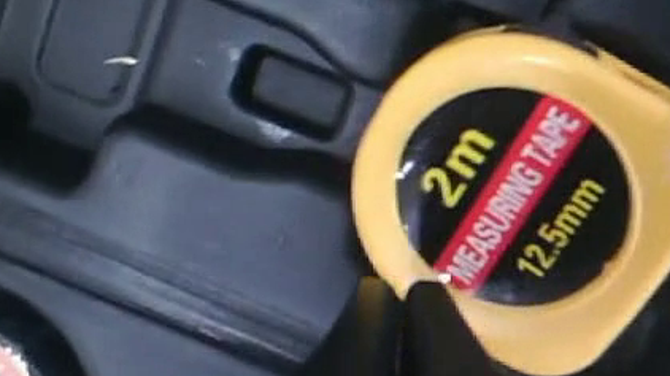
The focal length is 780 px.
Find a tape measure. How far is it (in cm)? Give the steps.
Location: (539, 178)
Edges: (390, 91), (666, 275)
Apparent size = sqrt((666 - 390)^2 + (275 - 91)^2) = 332 px
Actual size: about 6.0 cm
Distance from the camera = focal length * actual size / apparent size = 780 * 6.0 / 332 = 14.1 cm
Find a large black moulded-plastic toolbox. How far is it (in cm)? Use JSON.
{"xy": [145, 35], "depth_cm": 17.8}
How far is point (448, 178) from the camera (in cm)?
14.5
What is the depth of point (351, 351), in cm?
9.2
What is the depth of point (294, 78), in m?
0.175
